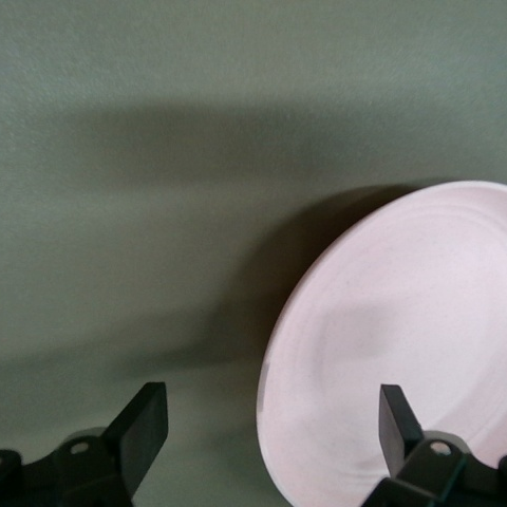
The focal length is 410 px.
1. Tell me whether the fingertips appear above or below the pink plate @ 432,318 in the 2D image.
In the 2D image, the fingertips are below the pink plate @ 432,318.
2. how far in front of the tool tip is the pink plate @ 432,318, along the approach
Something like 70 millimeters.
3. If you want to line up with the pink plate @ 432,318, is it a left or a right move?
Right, as far as I can tell.
